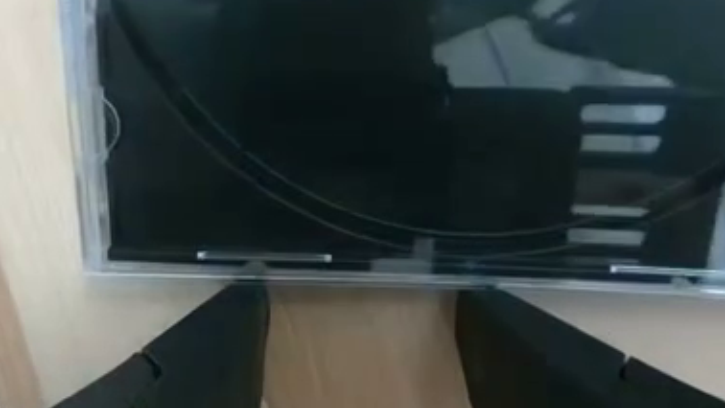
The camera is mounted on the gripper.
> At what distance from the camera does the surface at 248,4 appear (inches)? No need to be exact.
4
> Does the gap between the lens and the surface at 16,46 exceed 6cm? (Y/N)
Y
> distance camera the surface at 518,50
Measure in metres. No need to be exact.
0.10
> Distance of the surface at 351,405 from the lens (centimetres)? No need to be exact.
10
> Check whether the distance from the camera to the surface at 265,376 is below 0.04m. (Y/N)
N
